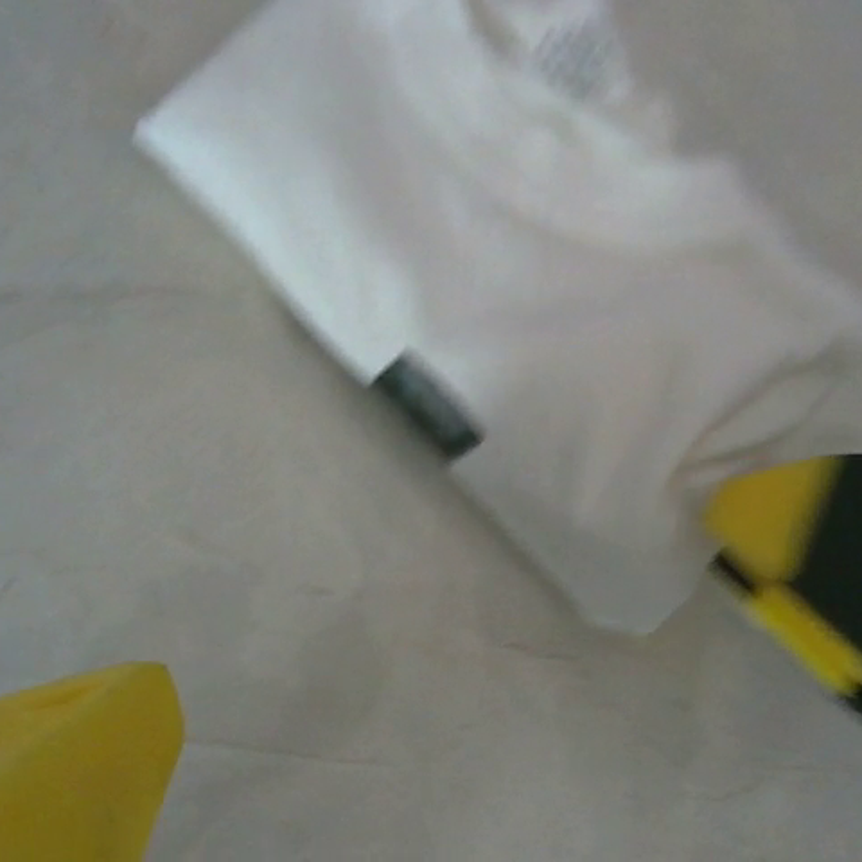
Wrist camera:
### Does the small dark tag at (430, 404) sit on the left-hand side of the gripper in this picture? Answer yes or no.
yes

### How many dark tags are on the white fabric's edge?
just one

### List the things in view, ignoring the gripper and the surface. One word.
shirt

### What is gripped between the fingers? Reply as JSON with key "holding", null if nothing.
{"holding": null}

### how much left or right till im lined up with the t-shirt at (555, 270)
right by 1.0 centimetres

### In the tool frame, what's the up-or-down component of the offset to the t-shirt at (555, 270) from the tool axis?
up by 1.7 centimetres

